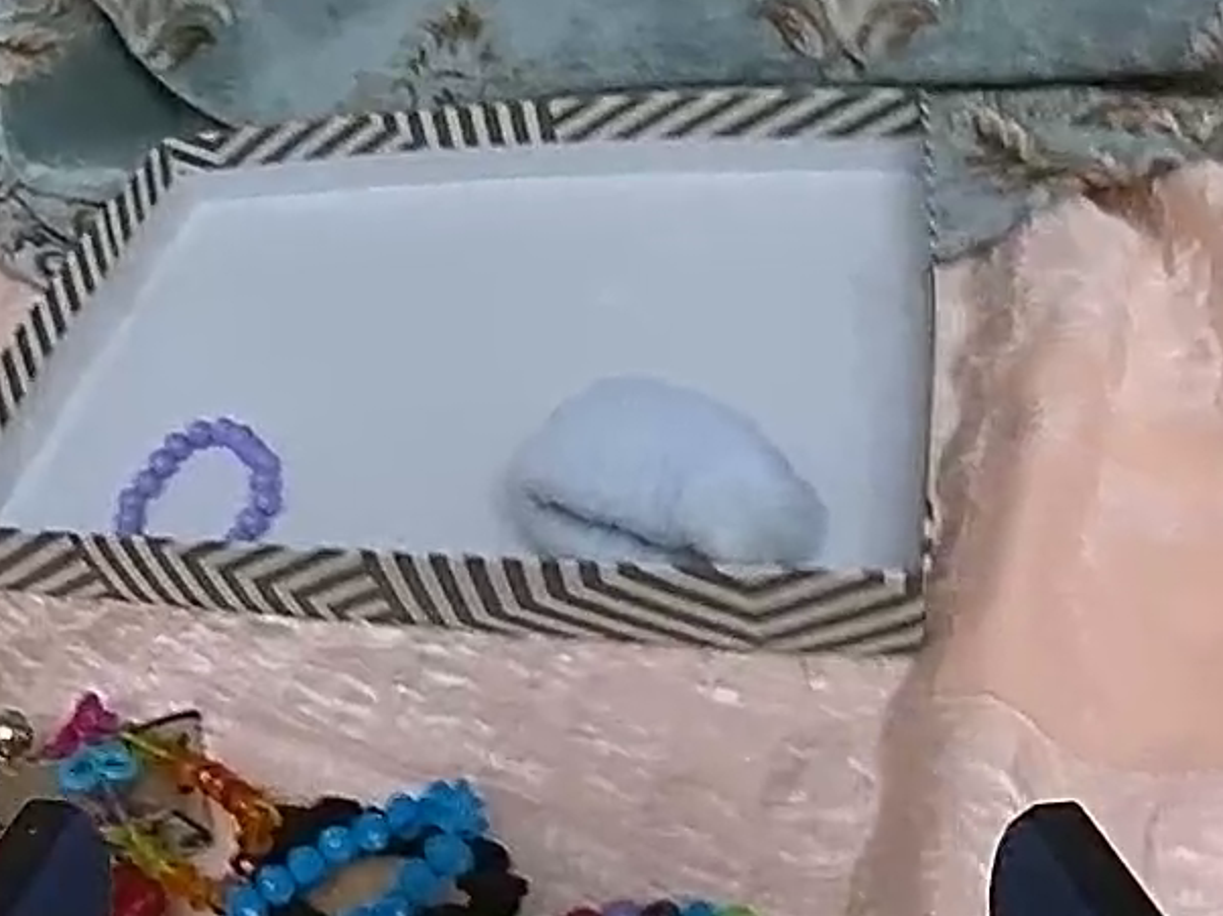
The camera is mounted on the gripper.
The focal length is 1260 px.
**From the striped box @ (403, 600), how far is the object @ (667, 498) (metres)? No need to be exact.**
0.08

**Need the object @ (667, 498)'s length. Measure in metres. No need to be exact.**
0.08

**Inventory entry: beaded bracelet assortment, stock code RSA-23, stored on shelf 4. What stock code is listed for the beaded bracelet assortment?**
The stock code listed is RSA-23.

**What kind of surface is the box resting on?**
It is resting on a soft-looking pale pink fabric.

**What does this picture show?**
A shallow box with a patterned rim holds a purple beaded bracelet and a folded pale fluffy item, with colourful beaded jewellery lying in front of it.

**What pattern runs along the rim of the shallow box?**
Dark and light angled stripes

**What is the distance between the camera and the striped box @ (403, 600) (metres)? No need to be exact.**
0.35

